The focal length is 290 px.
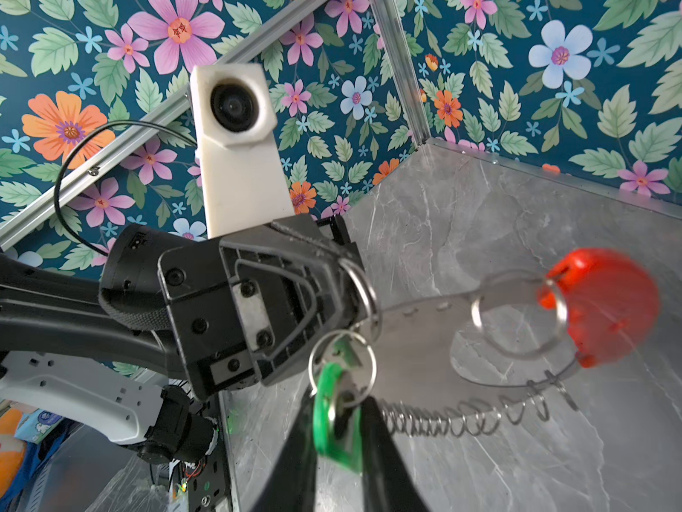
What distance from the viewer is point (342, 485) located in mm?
384

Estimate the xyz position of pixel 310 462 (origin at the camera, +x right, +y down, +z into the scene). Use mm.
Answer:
(-7, 48, 72)

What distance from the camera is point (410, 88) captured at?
2.348 ft

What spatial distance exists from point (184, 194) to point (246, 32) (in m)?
0.330

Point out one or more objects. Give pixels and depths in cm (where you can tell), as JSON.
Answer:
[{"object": "red segment", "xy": [602, 305]}, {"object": "grey plate", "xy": [417, 354]}, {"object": "green-headed key", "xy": [335, 426], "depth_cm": 7.8}]

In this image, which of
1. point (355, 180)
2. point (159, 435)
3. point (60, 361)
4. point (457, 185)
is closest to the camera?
point (60, 361)

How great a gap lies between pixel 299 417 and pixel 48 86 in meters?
0.667

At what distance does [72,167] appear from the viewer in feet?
1.672

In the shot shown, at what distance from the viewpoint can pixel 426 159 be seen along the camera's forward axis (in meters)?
0.716

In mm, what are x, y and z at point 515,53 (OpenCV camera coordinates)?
(284, -311, 465)

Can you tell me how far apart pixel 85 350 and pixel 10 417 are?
766mm

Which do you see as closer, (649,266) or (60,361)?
(60,361)

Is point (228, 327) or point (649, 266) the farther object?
point (649, 266)

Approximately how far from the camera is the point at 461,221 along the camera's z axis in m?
0.548

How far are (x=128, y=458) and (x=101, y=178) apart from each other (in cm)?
51.8

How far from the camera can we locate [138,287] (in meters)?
0.185

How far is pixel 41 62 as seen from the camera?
17.23 inches

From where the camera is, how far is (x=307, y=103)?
64.8cm
